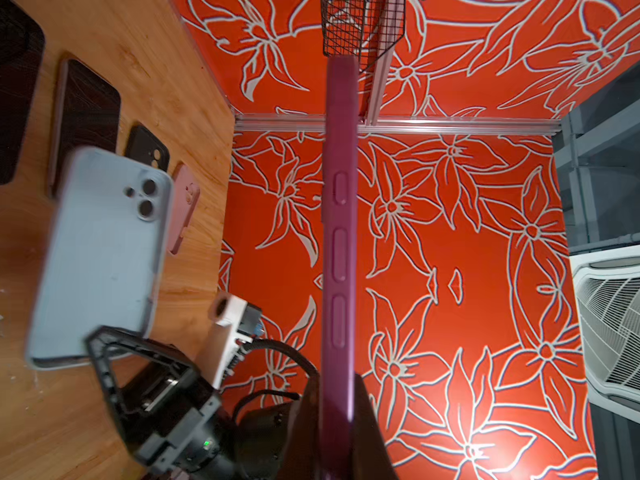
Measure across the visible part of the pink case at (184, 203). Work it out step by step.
Real span ≈ 14.1 cm
Edge pixels: (180, 246), (188, 167)
Span in pixels = √((188 − 180)² + (246 − 167)²) = 79 px
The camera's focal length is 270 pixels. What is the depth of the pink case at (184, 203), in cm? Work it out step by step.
Distance = focal length × real span / span in pixels = 270 × 14.1 / 79 = 48.2 cm
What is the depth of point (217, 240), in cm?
66.2
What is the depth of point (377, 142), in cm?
82.1
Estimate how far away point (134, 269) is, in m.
0.227
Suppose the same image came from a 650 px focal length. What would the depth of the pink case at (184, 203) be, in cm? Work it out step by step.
Distance = focal length × real span / span in pixels = 650 × 14.1 / 79 = 116.0 cm
